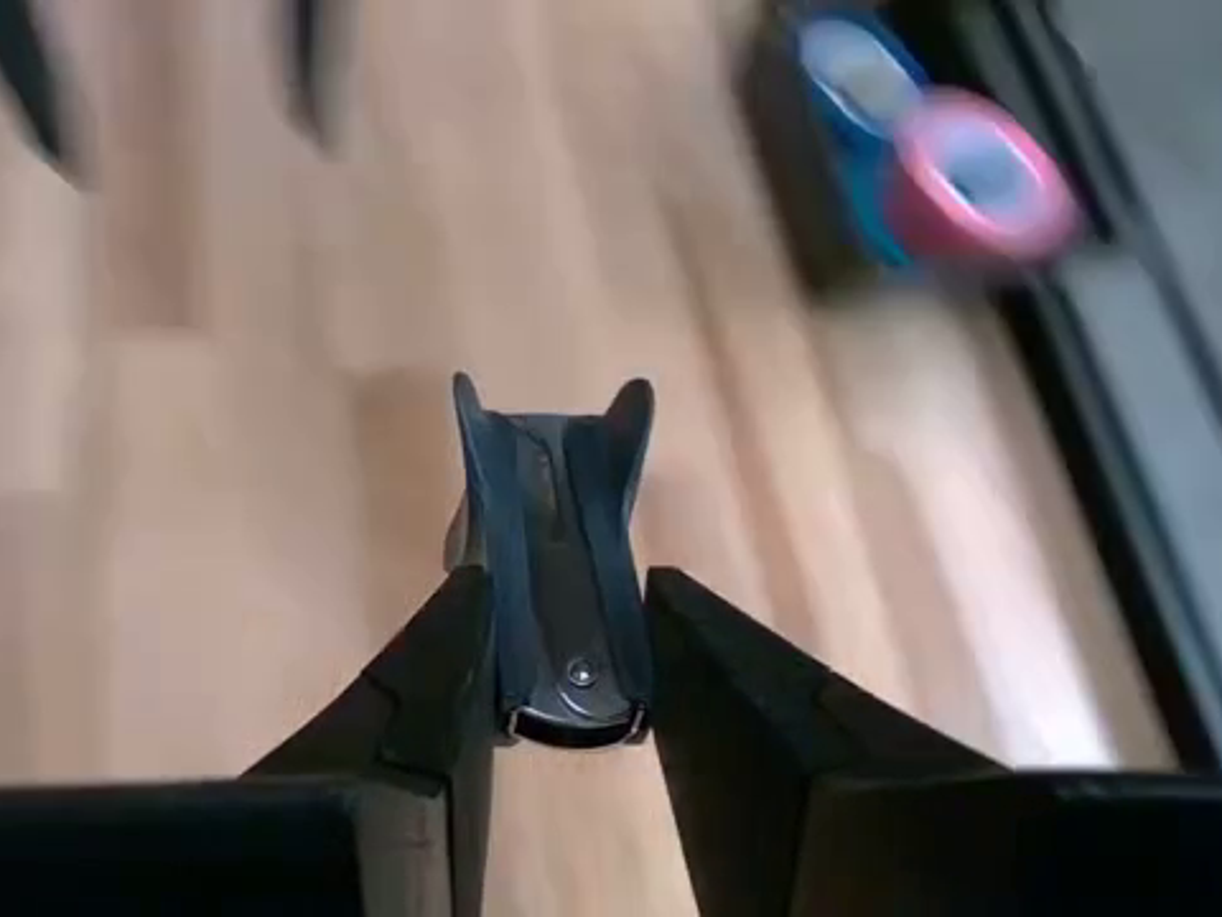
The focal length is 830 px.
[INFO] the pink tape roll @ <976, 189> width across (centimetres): 7
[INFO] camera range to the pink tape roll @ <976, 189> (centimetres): 31
